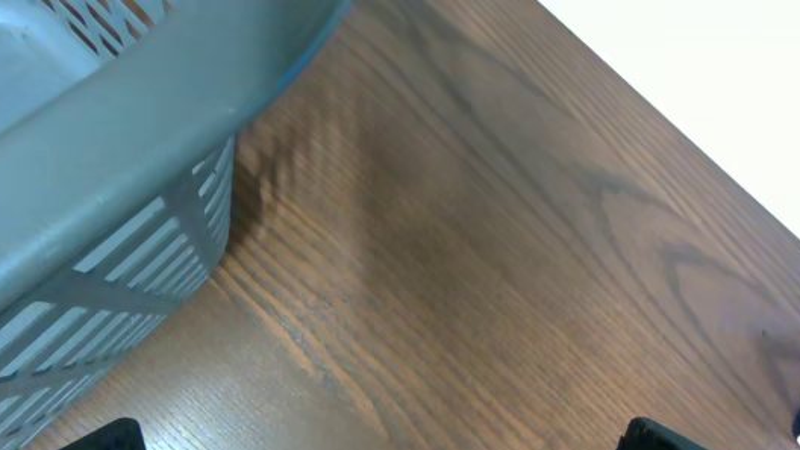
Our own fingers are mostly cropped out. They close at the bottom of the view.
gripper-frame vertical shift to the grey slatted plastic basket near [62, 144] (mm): up: 56
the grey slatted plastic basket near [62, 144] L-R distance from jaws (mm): left: 51
